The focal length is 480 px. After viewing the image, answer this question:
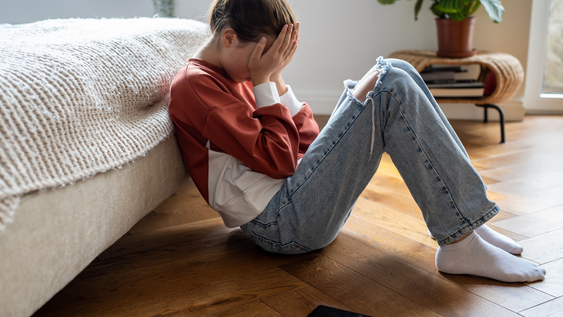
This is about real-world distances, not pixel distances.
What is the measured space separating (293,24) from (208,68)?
8.0 inches

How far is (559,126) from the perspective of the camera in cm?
245

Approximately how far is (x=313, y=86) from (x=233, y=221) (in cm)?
200

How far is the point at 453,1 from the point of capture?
2.12 metres

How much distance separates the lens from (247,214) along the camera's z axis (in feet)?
3.30

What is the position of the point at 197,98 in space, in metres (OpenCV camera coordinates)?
(-0.16, -0.12, 0.94)

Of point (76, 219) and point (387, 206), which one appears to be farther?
point (387, 206)

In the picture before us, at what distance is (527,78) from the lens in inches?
107

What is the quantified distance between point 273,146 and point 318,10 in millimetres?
2061

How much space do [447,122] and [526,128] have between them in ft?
5.49

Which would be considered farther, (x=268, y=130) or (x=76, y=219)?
(x=268, y=130)

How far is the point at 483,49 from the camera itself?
8.57 ft

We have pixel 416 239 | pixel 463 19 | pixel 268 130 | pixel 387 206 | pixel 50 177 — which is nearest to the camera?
pixel 50 177

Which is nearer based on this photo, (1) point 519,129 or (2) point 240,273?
(2) point 240,273

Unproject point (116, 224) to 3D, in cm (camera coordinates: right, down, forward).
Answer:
(-29, 11, 85)

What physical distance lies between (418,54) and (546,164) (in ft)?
2.73

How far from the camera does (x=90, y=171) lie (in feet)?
2.38

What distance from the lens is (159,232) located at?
1264 mm

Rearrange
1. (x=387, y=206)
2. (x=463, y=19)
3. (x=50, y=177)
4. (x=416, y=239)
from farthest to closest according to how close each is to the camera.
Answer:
1. (x=463, y=19)
2. (x=387, y=206)
3. (x=416, y=239)
4. (x=50, y=177)

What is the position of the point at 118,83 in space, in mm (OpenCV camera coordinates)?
(-304, -140, 910)

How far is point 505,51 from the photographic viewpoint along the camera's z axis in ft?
8.57

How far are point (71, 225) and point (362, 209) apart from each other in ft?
2.89

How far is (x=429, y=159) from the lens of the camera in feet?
2.90
